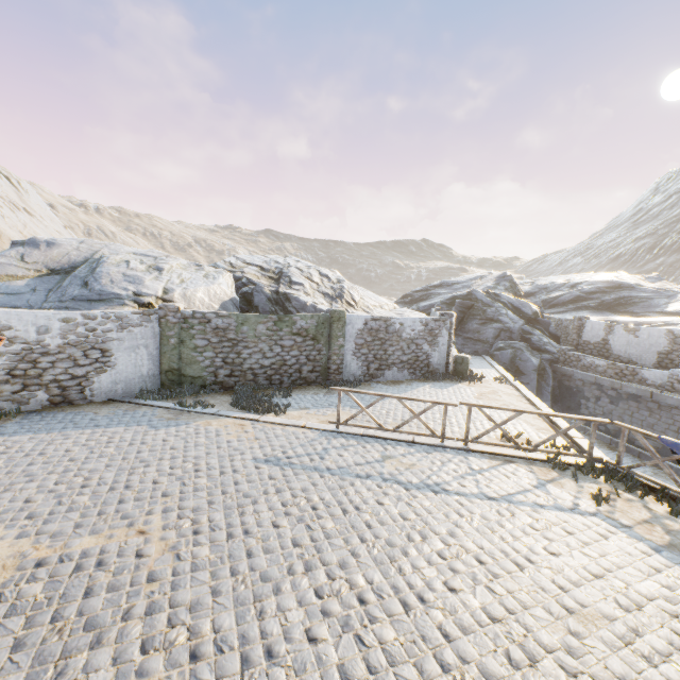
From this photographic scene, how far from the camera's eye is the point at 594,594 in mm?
4695

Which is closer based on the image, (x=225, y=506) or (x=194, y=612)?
(x=194, y=612)

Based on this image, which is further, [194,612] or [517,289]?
[517,289]

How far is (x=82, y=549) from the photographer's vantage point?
5008 mm

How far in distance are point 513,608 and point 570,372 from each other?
2023 centimetres

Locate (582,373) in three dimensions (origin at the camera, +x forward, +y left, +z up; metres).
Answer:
(19.95, -14.25, -1.96)

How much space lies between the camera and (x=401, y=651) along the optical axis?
381 centimetres

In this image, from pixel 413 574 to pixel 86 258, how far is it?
17.8 meters

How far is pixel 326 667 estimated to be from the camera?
142 inches

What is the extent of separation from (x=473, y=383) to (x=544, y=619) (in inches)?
492

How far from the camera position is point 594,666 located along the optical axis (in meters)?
3.76

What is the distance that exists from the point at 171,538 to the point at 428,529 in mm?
4192

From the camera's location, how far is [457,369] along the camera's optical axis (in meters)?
16.6

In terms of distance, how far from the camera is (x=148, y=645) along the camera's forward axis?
374 centimetres

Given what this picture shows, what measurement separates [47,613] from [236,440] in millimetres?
4909

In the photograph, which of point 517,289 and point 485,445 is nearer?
point 485,445

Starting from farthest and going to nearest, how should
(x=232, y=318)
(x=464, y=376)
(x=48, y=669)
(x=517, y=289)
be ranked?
(x=517, y=289), (x=464, y=376), (x=232, y=318), (x=48, y=669)

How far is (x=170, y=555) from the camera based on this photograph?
16.4 feet

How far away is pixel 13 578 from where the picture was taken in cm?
448

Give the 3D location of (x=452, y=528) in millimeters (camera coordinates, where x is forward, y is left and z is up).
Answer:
(5887, -1941, -3265)

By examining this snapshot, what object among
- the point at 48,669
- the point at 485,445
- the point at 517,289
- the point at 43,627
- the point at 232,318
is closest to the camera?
the point at 48,669

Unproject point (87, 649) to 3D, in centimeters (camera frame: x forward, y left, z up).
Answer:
(366, 272, -334)

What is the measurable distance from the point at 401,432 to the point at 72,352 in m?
10.3
